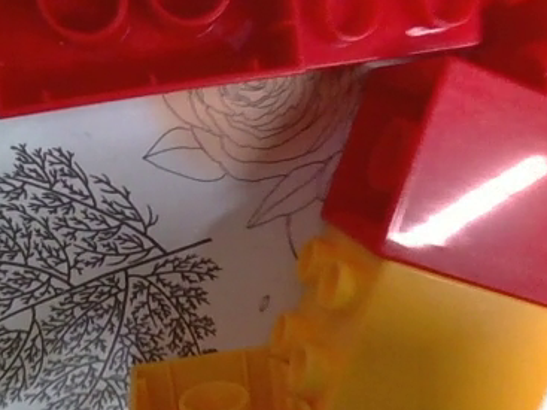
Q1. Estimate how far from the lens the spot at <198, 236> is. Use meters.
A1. around 0.117 m

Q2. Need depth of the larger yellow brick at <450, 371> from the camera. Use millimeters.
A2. around 98 mm

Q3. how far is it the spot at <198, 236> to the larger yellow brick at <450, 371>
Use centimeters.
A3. around 5.3 cm

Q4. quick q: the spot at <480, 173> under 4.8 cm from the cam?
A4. no

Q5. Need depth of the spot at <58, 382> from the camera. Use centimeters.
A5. around 11.6 cm

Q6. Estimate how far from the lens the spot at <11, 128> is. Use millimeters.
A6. around 106 mm

